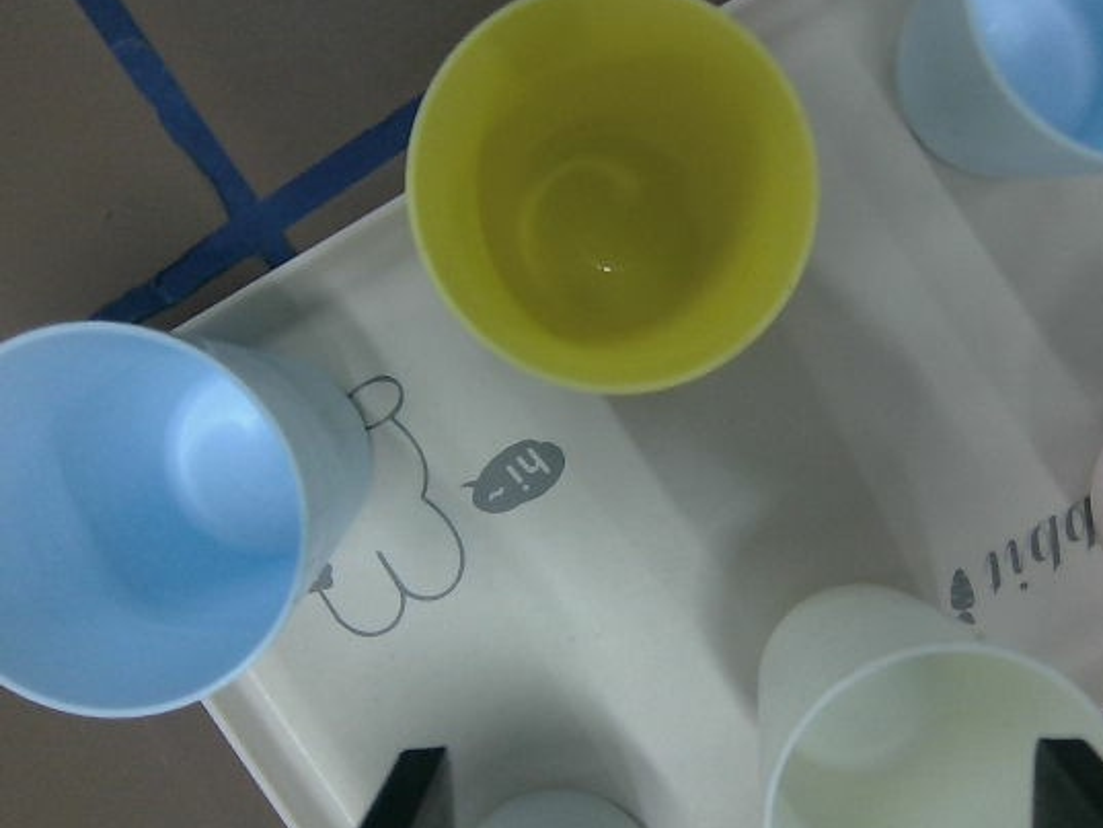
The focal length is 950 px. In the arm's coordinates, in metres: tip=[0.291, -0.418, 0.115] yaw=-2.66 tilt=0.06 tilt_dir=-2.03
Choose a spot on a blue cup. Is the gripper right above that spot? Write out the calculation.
Blue cup: pixel (185, 481)
Spot straight below the gripper: (691, 594)
Gap right in the image ≈ -0.136 m
Gap up in the image ≈ 0.037 m
Image right, in the arm's axes = (cos(yaw), sin(yaw)) = (cos(-2.66), sin(-2.66)) = (-0.886, -0.463)
Image up, in the arm's axes = (-sin(yaw), cos(yaw)) = (0.463, -0.886)
Move = gap right * image right + gap up * image up = -0.136 * (-0.886, -0.463) + 0.037 * (0.463, -0.886) = (0.138, 0.030) m
New position = tip + move = (0.291, -0.418) + (0.138, 0.030) = (0.429, -0.388) m
Distance to move = sqrt(0.138^2 + 0.030^2) = 0.141 m
Lined up (within 0.02 m)? 0.141 >= 0.02, so no
